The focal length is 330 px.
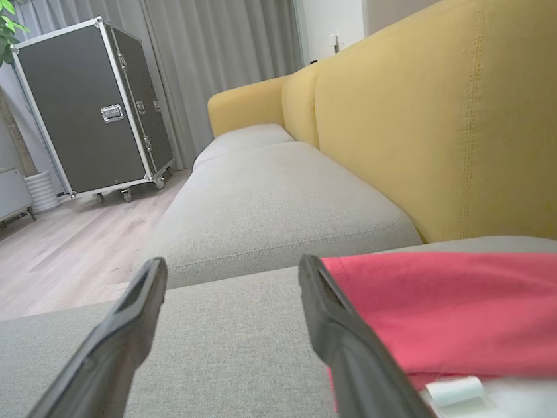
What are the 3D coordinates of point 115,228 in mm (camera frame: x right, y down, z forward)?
(-1044, 117, 1969)

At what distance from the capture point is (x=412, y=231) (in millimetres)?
615

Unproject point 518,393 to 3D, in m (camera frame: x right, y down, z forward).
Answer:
(0.125, 0.096, 0.176)

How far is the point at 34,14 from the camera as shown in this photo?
3026 mm

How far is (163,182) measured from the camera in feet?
9.839

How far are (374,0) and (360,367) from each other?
1.773 m

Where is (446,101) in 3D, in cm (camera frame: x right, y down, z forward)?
(24.5, -15.8, 53.6)

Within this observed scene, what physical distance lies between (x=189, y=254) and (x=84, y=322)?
0.795ft

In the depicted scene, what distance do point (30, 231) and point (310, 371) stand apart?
280.6cm

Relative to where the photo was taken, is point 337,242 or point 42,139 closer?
point 337,242

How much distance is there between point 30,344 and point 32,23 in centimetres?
402.7

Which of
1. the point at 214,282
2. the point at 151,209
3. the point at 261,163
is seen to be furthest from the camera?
the point at 151,209

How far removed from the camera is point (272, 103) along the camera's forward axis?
265.9 cm

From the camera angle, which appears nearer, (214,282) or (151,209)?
(214,282)

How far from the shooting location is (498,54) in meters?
0.481

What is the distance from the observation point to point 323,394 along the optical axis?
0.733 ft

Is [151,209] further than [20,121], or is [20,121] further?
[20,121]

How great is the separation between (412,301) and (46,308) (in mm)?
1381

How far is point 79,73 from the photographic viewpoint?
7.294ft

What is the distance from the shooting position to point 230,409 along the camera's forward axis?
0.216 m

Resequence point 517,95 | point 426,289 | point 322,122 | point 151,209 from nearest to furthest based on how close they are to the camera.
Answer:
point 426,289 < point 517,95 < point 322,122 < point 151,209

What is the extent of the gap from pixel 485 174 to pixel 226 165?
826 mm

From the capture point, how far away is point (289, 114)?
7.372 ft
